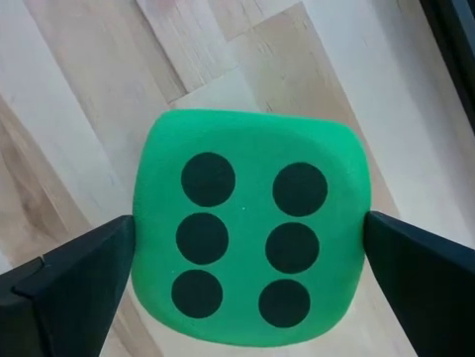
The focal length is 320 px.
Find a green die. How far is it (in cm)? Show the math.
Pixel: (252, 197)
Opposite edges: (135, 217), (360, 241)
Size in the image = sqrt((360 - 135)^2 + (241 - 217)^2) = 226 px
True size ≈ 7.3 cm
Distance = focal length * true size / size in the image = 320 * 7.3 / 226 = 10.3 cm
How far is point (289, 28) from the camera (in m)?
0.167
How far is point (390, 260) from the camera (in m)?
0.091
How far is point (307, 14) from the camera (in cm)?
16.6
